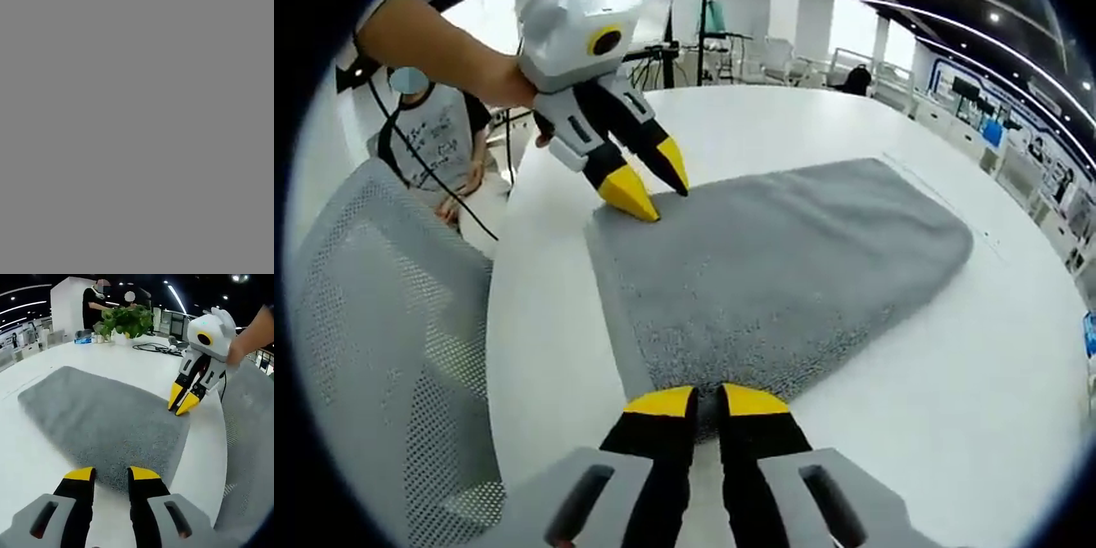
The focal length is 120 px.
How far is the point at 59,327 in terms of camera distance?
2.241 m

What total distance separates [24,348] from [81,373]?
2.691m

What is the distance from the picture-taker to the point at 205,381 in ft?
0.625

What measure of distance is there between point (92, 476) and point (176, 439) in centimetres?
13.7

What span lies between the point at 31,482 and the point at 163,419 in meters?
0.228

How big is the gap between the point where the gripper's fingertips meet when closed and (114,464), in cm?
1.8

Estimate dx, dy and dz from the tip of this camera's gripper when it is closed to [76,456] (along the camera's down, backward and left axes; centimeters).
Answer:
(0.6, -1.4, 5.3)

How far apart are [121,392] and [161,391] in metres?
0.103

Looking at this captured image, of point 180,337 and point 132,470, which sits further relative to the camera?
point 180,337

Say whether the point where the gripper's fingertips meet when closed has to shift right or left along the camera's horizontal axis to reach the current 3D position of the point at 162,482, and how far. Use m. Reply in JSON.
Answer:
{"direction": "right", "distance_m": 0.044}

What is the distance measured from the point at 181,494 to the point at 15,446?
0.266 metres

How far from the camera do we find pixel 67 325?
2.133m

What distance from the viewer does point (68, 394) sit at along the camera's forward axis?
232 millimetres

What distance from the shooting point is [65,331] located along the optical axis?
2.248 m

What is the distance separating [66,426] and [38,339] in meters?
3.354

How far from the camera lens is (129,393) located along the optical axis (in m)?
0.253

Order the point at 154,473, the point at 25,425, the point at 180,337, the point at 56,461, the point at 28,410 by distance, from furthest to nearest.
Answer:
1. the point at 180,337
2. the point at 28,410
3. the point at 25,425
4. the point at 56,461
5. the point at 154,473

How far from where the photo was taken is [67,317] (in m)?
1.997

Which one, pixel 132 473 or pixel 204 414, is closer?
pixel 132 473

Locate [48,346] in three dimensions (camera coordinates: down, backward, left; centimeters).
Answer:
(-143.7, -180.6, 182.7)

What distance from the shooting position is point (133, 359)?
478 millimetres

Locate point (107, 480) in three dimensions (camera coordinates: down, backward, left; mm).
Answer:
(80, -118, 31)

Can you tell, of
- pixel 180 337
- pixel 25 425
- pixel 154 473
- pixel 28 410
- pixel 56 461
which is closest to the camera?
pixel 154 473

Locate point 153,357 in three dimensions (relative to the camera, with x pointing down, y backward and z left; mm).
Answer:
(-248, -529, -83)

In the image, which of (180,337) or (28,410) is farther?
(180,337)

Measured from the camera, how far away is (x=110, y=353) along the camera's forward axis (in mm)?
531

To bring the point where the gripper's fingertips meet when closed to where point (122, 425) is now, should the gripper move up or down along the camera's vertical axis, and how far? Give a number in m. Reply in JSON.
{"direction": "up", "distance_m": 0.031}
